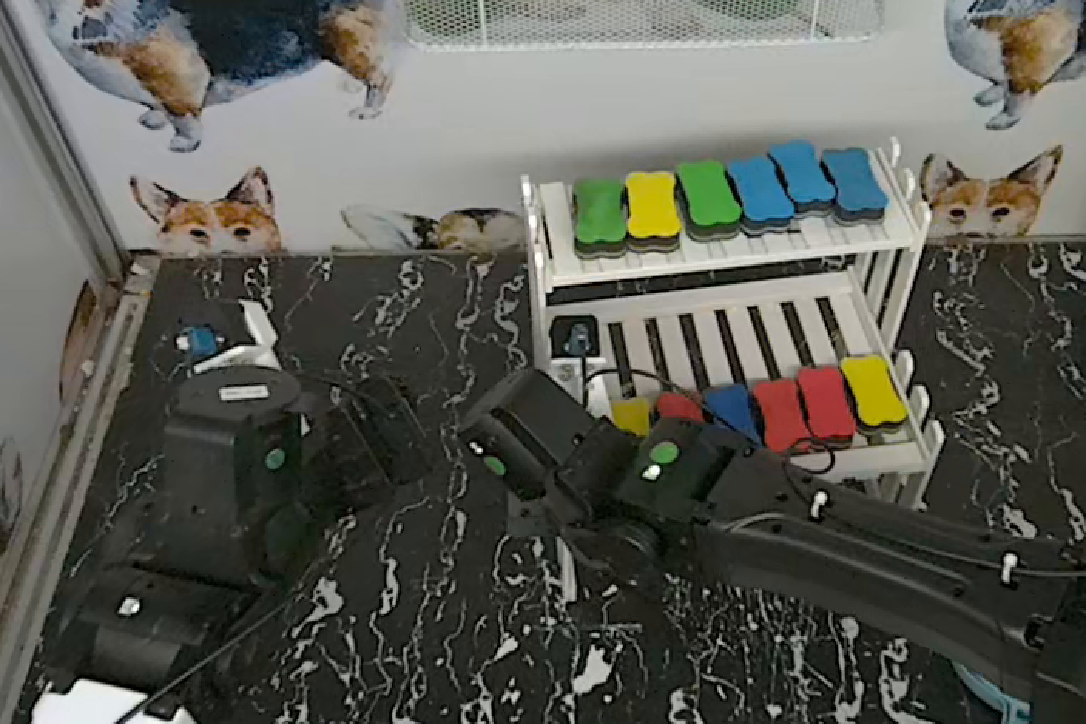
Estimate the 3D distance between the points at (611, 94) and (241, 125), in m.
0.370
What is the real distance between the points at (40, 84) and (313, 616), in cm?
56.4
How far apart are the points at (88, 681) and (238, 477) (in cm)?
10.6
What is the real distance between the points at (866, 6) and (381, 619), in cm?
65.9
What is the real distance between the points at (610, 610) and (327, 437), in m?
0.386
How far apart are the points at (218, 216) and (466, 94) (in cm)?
32.3
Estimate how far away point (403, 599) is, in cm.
98.0
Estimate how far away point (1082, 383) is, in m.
1.135
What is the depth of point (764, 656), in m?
0.948
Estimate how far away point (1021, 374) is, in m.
1.140
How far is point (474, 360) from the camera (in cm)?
115.2
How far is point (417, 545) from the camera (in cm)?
101.4
